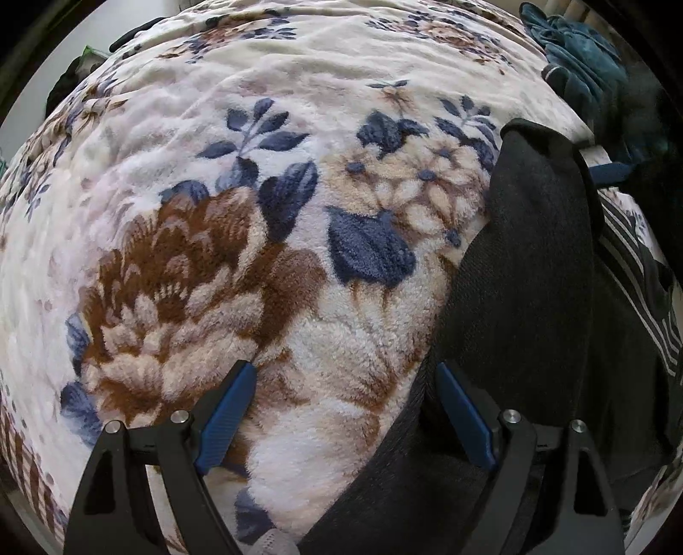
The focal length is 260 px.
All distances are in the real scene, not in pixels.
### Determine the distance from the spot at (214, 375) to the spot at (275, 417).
1.3 inches

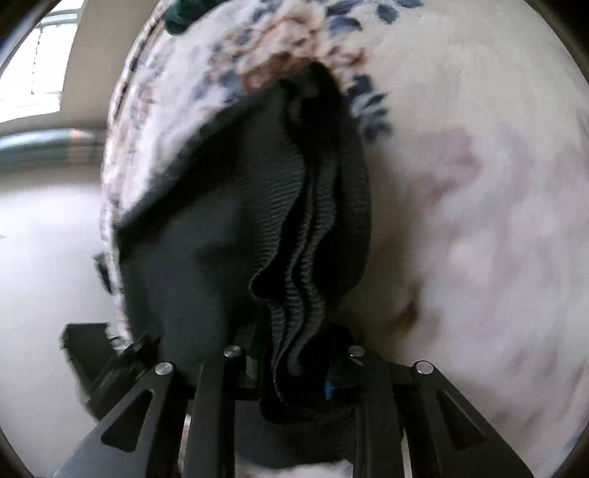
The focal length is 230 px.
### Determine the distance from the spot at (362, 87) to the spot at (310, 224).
2.9 inches

